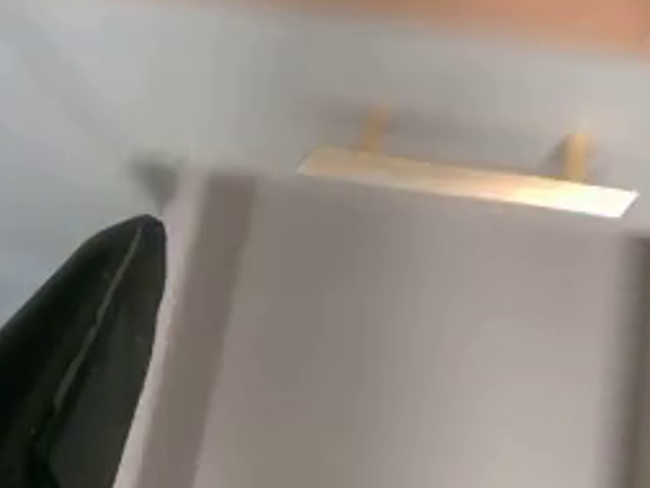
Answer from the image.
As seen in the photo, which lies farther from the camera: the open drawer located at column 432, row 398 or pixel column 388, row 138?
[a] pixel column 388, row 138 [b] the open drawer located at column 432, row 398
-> b
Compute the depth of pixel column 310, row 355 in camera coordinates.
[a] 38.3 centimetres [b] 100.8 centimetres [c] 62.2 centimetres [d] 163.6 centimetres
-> c
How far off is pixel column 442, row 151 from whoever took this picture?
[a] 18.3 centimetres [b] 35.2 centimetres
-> b
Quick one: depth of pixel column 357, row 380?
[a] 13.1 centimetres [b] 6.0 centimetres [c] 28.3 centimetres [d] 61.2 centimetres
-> d
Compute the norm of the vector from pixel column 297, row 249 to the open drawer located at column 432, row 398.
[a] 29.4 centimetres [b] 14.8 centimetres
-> b
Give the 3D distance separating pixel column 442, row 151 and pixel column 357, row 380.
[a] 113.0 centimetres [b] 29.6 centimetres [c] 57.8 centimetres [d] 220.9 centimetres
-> b
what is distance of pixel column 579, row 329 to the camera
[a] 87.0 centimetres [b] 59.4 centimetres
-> b
